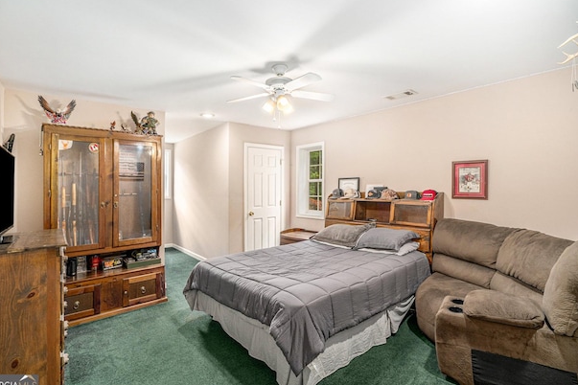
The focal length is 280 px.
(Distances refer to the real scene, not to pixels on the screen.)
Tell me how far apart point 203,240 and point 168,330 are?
264 cm

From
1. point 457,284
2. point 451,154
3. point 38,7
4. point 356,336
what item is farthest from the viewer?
point 451,154

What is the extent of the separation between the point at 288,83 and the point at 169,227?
17.9 feet

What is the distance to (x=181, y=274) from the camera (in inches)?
185

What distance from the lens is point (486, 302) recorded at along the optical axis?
2.06 m

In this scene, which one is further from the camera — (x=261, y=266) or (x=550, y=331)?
(x=261, y=266)

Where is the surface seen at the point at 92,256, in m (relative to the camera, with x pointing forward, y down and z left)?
(3.42, 0.79, 2.44)

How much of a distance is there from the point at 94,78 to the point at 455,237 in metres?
4.17

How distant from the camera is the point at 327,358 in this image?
2.09 m

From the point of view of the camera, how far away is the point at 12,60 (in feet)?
7.87

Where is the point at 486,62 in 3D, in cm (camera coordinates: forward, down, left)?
(254, -118, -179)

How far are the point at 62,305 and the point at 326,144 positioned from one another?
406cm

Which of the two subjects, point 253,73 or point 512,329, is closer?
point 512,329

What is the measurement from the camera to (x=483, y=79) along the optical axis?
2.94m

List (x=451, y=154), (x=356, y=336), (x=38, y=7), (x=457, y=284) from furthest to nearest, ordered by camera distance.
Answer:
(x=451, y=154) → (x=457, y=284) → (x=356, y=336) → (x=38, y=7)

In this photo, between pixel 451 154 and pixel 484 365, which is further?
pixel 451 154

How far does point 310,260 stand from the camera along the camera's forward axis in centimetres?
303

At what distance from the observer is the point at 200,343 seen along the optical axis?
2624 mm

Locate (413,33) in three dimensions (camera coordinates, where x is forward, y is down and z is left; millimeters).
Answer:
(2043, -1163, -912)

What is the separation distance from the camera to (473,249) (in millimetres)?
2904

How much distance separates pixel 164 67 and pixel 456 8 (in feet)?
7.82

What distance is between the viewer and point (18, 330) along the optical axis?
5.55 feet

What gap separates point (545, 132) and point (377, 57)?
1.89m
